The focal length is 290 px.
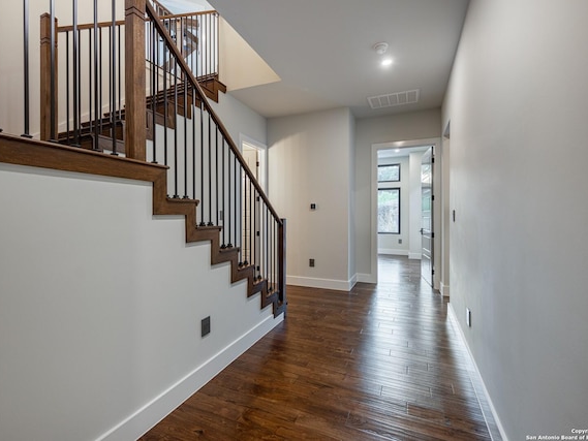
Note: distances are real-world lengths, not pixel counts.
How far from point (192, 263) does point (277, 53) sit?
2305mm

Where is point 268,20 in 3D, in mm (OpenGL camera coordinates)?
(-222, 1689, -2459)

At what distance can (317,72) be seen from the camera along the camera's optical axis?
11.0ft

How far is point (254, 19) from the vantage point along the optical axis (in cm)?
245

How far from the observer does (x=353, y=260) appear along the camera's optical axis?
494cm

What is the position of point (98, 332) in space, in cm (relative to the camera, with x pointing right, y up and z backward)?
(-92, -52, -134)

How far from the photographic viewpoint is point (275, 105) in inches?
173

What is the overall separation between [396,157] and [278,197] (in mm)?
4810

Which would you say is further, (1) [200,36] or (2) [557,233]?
(1) [200,36]

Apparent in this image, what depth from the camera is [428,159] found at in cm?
512

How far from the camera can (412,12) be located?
239 cm

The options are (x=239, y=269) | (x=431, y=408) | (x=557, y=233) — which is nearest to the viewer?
(x=557, y=233)

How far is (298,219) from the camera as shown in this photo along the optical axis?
4810 mm

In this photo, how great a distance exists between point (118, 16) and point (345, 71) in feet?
9.52

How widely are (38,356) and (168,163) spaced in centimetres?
216

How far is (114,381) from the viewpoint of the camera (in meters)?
1.41

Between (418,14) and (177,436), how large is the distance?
3375 millimetres

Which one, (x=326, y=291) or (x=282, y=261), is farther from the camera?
(x=326, y=291)

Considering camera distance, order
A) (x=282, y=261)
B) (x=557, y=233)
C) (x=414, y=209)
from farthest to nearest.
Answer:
(x=414, y=209), (x=282, y=261), (x=557, y=233)

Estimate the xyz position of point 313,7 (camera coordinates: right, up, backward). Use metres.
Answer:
(0.15, 1.67, -2.30)

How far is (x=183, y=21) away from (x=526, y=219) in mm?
4796

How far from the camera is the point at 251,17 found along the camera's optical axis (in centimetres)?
242
